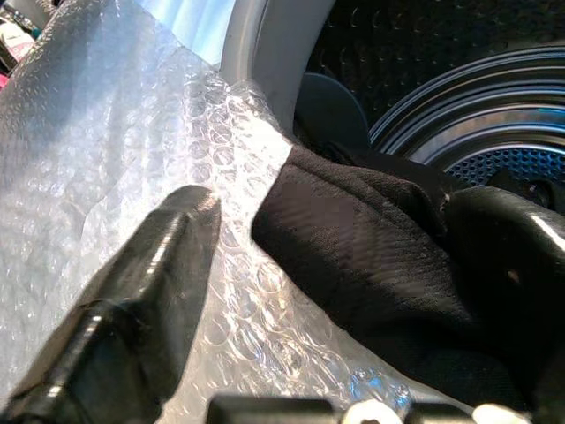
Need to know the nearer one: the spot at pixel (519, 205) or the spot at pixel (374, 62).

The spot at pixel (519, 205) is in front.

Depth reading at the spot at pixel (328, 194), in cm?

I'd say 10.1 cm.

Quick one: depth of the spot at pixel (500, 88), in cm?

I'd say 55.9 cm.

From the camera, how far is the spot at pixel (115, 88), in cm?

About 17.7 cm from the camera.

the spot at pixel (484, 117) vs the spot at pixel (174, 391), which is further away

The spot at pixel (484, 117) is deeper.

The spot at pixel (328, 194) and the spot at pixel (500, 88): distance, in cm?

I get 59.5 cm.

